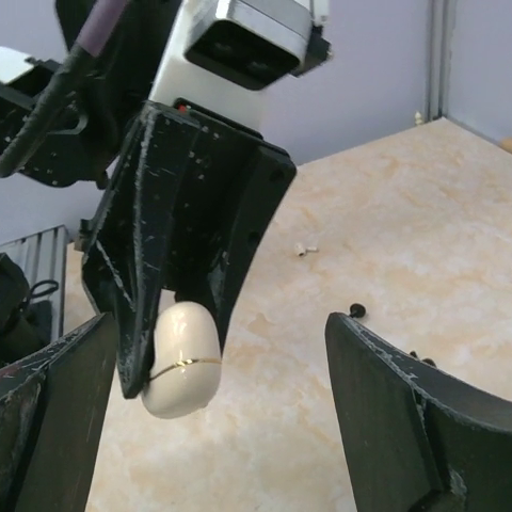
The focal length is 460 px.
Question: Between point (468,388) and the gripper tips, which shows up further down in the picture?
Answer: point (468,388)

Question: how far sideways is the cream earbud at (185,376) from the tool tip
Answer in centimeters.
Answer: left: 1.5

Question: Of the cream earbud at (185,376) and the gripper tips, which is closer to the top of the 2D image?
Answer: the gripper tips

